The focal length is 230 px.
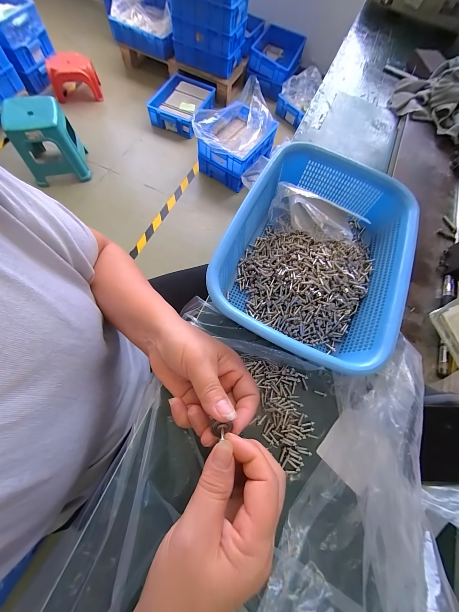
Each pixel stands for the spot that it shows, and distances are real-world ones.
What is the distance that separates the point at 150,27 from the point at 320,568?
2859 millimetres

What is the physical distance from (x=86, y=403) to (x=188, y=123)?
1.772 meters

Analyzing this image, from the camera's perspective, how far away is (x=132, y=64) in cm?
185.3

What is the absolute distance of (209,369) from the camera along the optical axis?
0.671 ft

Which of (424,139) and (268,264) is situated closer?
(268,264)

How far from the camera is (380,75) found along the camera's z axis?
550mm

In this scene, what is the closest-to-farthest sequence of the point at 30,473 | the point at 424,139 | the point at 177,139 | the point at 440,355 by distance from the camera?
1. the point at 30,473
2. the point at 440,355
3. the point at 424,139
4. the point at 177,139

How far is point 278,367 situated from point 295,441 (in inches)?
3.18

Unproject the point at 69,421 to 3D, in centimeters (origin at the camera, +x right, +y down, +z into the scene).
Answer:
(-15.2, 10.9, 21.4)

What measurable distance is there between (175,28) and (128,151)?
935mm

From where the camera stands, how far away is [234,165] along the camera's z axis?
1.249 meters

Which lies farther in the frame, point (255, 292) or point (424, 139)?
point (424, 139)

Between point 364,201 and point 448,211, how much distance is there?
167mm

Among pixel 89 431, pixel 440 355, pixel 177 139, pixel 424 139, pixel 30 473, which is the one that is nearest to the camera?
pixel 30 473

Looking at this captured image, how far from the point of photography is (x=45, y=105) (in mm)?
1121

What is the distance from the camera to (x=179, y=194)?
1.356m

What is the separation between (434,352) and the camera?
0.291 m

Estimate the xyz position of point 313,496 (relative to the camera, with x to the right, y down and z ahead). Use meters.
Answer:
(0.085, 0.194, 0.230)

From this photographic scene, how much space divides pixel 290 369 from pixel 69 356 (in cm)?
23.8

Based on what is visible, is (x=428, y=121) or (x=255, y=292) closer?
(x=255, y=292)

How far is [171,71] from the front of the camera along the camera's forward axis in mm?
1748

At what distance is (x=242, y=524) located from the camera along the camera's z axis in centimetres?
14.6

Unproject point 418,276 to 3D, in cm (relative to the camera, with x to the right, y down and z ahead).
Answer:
(27.2, -4.2, 32.5)
